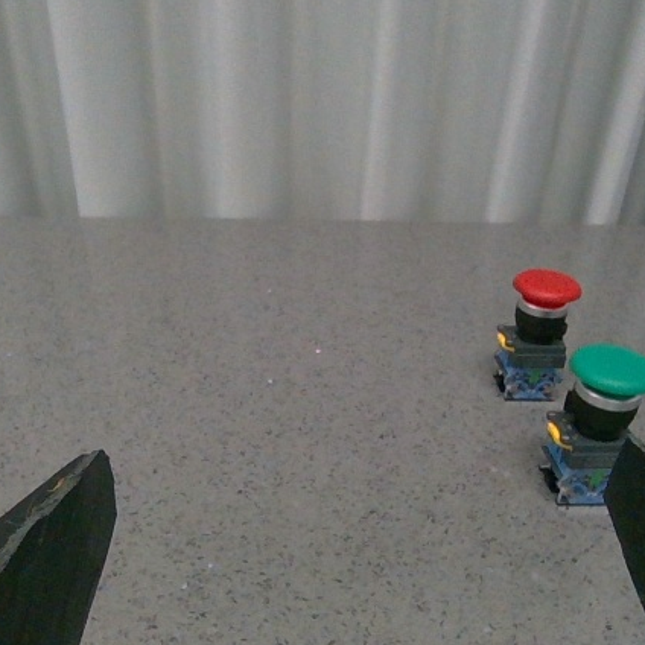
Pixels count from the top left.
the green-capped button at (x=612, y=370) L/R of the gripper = Right
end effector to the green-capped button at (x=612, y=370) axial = 15 cm
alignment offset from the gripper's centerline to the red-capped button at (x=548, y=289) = Right by 14 cm / down by 8 cm
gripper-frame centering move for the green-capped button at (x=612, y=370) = Right by 14 cm / down by 8 cm
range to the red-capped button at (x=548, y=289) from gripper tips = 29 cm
